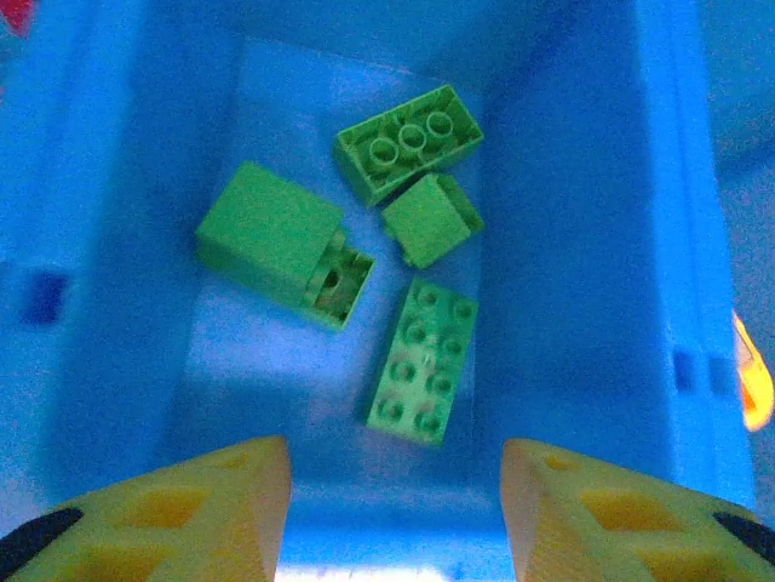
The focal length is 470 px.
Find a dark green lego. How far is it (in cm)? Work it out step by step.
Pixel: (409, 409)
Endpoints: (402, 437), (449, 290)
Size in pixels = √((449 - 402)² + (437 - 290)²) = 154 px
Physical size ≈ 6.3 cm
Depth = focal length × physical size / size in pixels = 470 × 6.3 / 154 = 19.2 cm
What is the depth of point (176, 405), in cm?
18.1
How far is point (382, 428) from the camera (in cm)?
18.2
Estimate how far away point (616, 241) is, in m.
0.135
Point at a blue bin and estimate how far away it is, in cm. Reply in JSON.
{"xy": [87, 114], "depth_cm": 9.7}
